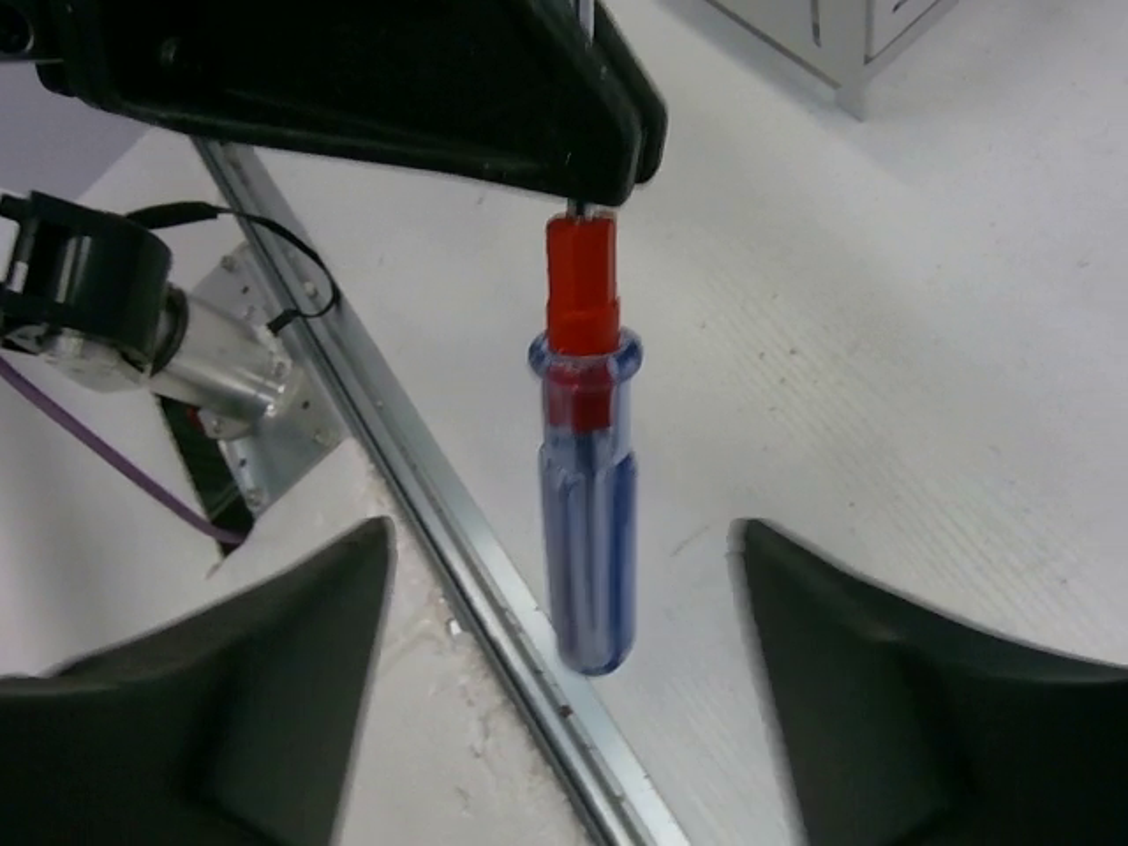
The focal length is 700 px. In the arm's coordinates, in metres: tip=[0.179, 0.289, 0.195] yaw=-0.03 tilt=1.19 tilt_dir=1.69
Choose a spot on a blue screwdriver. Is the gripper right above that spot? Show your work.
Blue screwdriver: at (584, 513)
Spot straight below the gripper: (725, 604)
Offset right in the image: about 0.009 m, ignoring height (the point only appears left of the landing spot because of the viewpoint)
Offset up in the image: about 0.001 m
Image right, in the arm's axes = (cos(yaw), sin(yaw)) = (cos(-0.03), sin(-0.03)) = (1.000, -0.030)
Image up, in the arm's axes = (-sin(yaw), cos(yaw)) = (0.030, 1.000)
Move = offset right * image right + offset up * image up = 0.009 * (1.000, -0.030) + 0.001 * (0.030, 1.000) = (0.009, 0.001) m
New position = tip + move = (0.179, 0.289) + (0.009, 0.001) = (0.188, 0.290) m
Distance to move = sqrt(0.009^2 + 0.001^2) = 0.009 m
Lined up (within 0.02 m)? 0.009 < 0.02, so yes
